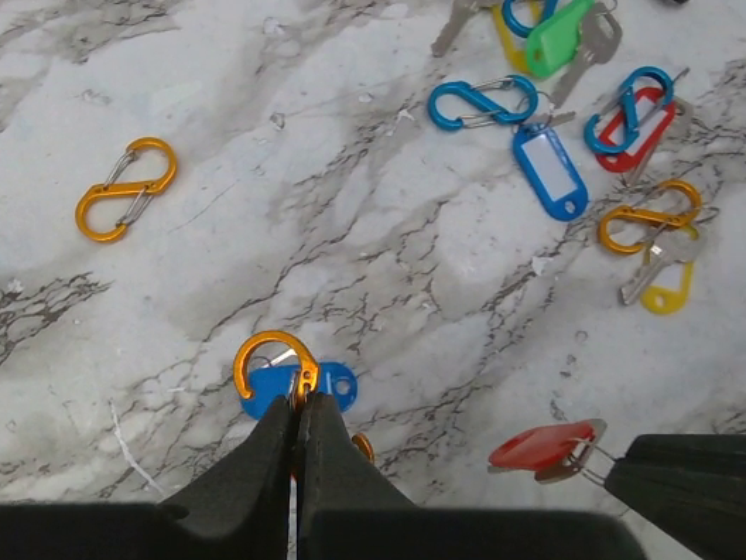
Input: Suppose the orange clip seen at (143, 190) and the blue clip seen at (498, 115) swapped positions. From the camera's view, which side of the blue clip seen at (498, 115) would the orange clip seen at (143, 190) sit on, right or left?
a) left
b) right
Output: b)
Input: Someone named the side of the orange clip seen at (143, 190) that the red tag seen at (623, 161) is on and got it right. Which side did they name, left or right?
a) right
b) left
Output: a)
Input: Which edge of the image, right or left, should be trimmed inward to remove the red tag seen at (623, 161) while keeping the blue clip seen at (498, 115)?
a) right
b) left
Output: a)
